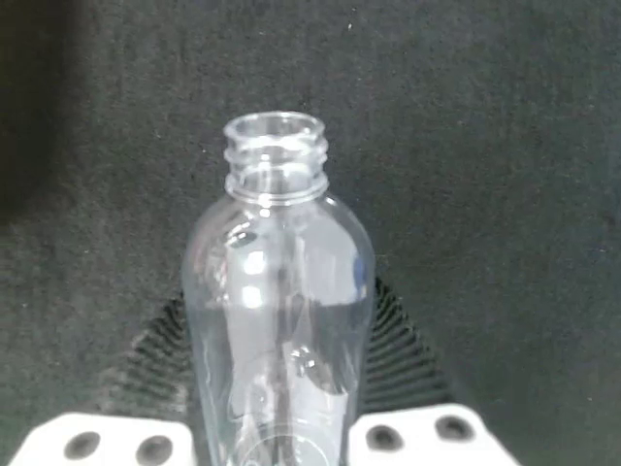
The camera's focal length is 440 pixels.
Could you estimate how far the spot at pixel 122,407 is from the camera?
1) 1.9 cm 2) 4.0 cm 3) 17.8 cm 4) 8.4 cm
4
Could you estimate how far the spot at pixel 611,390 is from the camera?
1) 99.8 cm 2) 34.4 cm 3) 58.6 cm 4) 20.2 cm
4
Could you estimate how far the spot at pixel 606,310 is from the camera?
1) 19.8 cm 2) 36.6 cm
1
Could you estimate how far the spot at pixel 613,130 is from the camera?
1) 19.1 cm 2) 10.7 cm 3) 6.0 cm
1
Could you estimate how far the spot at pixel 442,372 is from the camera?
1) 28.3 cm 2) 9.0 cm 3) 5.1 cm 4) 16.0 cm
2
Could you estimate how far the spot at pixel 56,290 is from the camera?
1) 1.7 cm 2) 17.5 cm 3) 3.7 cm 4) 8.1 cm
2
Report the depth value at the spot at pixel 550,138.
1) 2.2 cm 2) 4.5 cm 3) 18.9 cm 4) 9.2 cm
3
So how far is the spot at pixel 606,310 from the spot at pixel 442,372?
1) 27.8 cm 2) 15.2 cm 3) 92.9 cm 4) 50.9 cm
2
